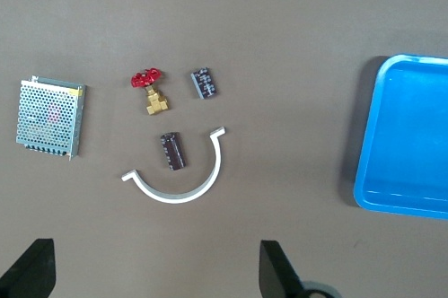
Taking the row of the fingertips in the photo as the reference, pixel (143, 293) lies below it.
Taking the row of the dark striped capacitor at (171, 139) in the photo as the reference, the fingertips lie below it.
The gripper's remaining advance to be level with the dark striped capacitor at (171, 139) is 43.6 centimetres.
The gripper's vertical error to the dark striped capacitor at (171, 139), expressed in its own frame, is 0.3 centimetres up.
